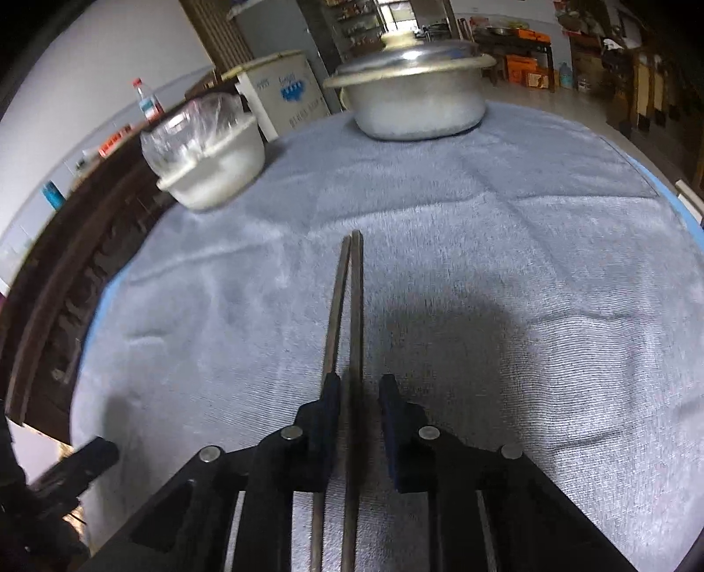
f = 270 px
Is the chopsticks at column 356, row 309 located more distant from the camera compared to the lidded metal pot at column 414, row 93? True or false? False.
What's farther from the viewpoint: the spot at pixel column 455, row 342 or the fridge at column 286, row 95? The fridge at column 286, row 95.
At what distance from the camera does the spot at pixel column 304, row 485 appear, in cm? 6.8 cm.
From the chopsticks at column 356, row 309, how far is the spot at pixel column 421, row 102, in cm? 23.0 cm.
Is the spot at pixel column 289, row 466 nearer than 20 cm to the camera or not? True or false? True.
